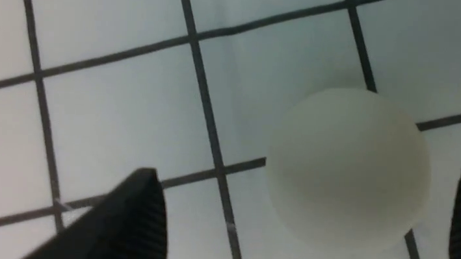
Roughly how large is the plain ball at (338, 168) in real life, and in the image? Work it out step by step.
Physical size: about 4.2 cm
Opposite edges: (266, 168), (430, 168)
Apparent size = 430 - 266 = 164 px
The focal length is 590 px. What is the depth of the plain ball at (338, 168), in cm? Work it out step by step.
Distance from the camera = focal length * physical size / apparent size = 590 * 4.2 / 164 = 15.1 cm
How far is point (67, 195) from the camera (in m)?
0.17
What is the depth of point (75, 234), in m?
0.09
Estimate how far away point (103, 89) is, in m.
0.17
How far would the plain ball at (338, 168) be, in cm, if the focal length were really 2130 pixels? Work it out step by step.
Distance from the camera = focal length * physical size / apparent size = 2130 * 4.2 / 164 = 54.5 cm
